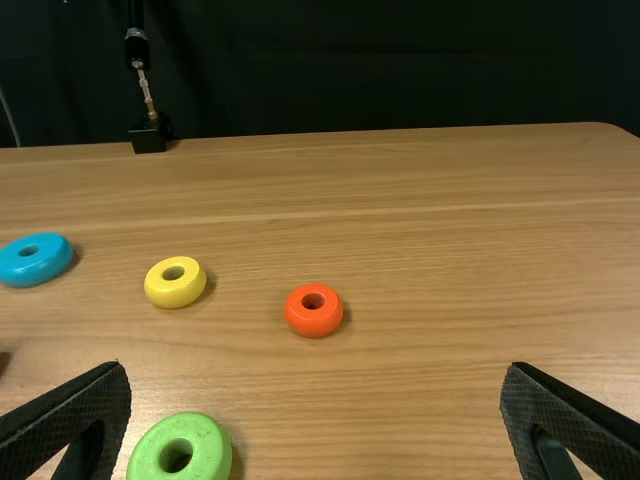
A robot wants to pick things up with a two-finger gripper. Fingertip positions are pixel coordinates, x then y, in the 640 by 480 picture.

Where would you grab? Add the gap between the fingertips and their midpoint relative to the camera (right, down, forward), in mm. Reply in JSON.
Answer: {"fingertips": [[135, 303], [219, 275]], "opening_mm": 70, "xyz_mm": [-113, 39, 325]}

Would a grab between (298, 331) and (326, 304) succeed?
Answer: No

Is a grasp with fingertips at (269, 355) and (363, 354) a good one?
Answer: No

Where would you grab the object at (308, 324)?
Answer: [[271, 319], [357, 315]]

